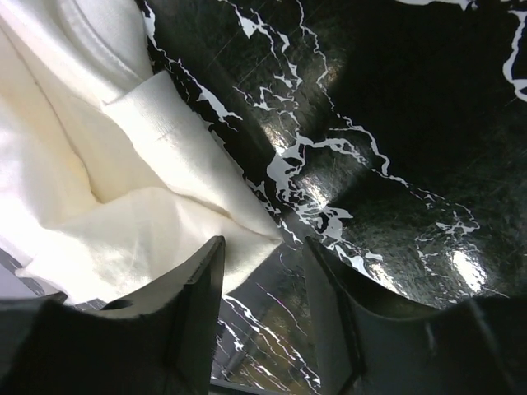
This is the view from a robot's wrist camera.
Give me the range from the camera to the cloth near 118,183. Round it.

roughly 20 cm

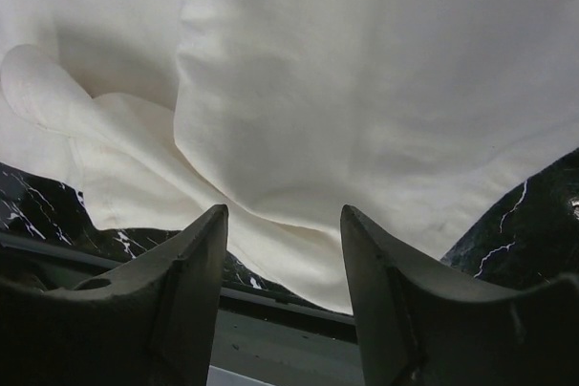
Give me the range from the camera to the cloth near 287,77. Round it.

roughly 16 cm

